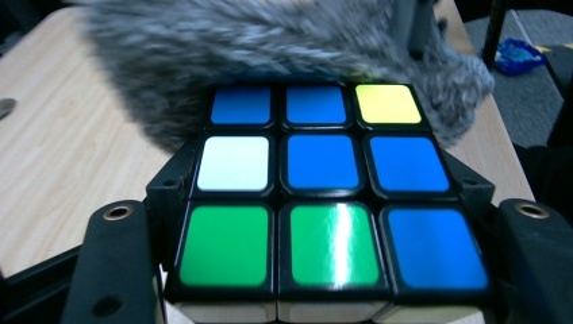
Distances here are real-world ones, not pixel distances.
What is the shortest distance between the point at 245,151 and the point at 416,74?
0.067 m

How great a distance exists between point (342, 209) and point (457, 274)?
25 mm

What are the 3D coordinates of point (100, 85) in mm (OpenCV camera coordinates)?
(-216, -89, 339)

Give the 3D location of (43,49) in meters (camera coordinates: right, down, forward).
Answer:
(-0.347, -0.162, 0.416)

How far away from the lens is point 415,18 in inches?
3.64

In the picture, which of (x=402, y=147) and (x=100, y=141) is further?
(x=100, y=141)

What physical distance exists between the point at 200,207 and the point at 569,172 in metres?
0.330

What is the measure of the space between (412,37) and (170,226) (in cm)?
9.2

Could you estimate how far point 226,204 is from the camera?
6.5 cm

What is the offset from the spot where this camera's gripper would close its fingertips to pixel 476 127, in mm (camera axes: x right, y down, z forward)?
(138, -29, 115)

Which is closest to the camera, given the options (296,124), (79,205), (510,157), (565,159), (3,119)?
(296,124)

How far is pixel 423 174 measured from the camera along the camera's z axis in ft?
0.226

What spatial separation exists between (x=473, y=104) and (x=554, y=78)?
1.572 metres

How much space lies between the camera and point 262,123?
80 mm

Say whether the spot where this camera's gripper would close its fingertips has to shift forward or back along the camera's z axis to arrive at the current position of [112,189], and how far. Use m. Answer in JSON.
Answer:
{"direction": "forward", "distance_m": 0.131}

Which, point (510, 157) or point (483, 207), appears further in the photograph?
point (510, 157)

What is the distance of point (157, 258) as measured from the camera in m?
0.064

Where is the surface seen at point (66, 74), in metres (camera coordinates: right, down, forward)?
(-0.275, -0.109, 0.364)

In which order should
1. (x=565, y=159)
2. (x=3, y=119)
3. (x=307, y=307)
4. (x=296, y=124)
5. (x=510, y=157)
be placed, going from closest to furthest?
1. (x=307, y=307)
2. (x=296, y=124)
3. (x=510, y=157)
4. (x=565, y=159)
5. (x=3, y=119)

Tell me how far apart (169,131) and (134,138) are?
0.669 ft

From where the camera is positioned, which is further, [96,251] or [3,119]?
[3,119]

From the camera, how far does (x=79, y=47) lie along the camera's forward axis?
40.3 centimetres

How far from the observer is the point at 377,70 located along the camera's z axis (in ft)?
0.308

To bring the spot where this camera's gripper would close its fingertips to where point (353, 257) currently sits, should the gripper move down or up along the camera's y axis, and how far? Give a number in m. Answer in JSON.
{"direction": "down", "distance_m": 0.017}

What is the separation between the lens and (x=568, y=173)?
0.256 meters

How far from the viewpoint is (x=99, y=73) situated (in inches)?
14.00

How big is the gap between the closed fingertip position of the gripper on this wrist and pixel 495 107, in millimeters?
207
